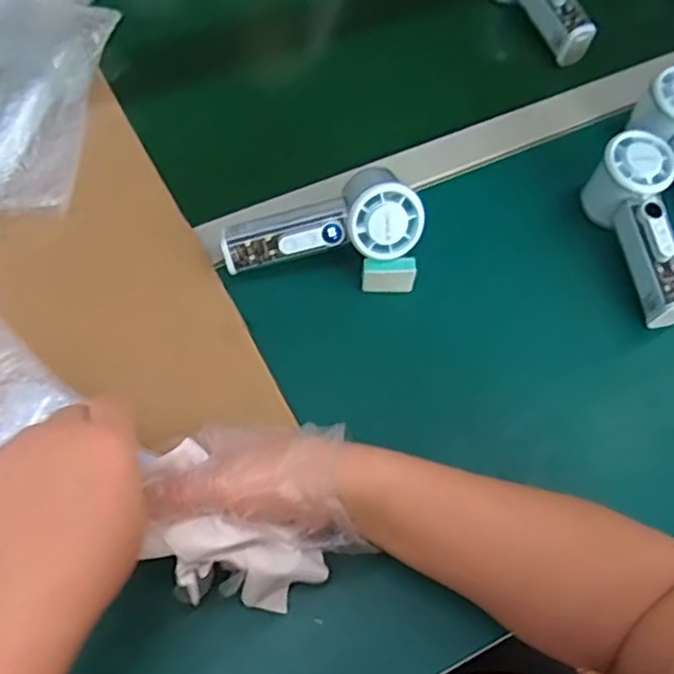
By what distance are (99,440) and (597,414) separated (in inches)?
17.35

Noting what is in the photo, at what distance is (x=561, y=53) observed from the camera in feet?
2.19

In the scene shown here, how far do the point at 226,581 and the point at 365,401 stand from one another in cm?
47.5

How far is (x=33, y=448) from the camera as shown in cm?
31.2

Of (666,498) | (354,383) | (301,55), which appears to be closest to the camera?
(666,498)

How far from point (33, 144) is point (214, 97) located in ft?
3.02

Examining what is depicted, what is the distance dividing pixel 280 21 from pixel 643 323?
1033 millimetres

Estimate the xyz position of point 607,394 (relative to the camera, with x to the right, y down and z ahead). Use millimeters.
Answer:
(240, 54, 567)

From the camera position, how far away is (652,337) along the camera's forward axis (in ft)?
1.73

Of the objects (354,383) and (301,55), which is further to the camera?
(301,55)

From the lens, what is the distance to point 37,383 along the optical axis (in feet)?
1.22

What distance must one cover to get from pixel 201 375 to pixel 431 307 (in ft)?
1.15

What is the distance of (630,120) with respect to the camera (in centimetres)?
62.0

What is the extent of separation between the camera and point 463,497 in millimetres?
368

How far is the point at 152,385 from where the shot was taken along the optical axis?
19.22 inches

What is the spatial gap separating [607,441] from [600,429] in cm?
1.3

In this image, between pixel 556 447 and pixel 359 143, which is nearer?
pixel 556 447

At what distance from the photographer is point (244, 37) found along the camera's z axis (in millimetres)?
1320

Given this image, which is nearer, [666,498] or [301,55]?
[666,498]

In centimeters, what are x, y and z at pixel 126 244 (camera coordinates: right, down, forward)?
(-16.8, -7.0, 52.8)

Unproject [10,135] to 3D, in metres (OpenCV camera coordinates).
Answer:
(-0.254, -0.153, 0.528)

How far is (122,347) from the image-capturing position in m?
0.50

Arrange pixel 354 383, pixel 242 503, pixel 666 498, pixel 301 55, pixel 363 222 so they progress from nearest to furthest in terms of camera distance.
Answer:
pixel 242 503, pixel 363 222, pixel 666 498, pixel 354 383, pixel 301 55
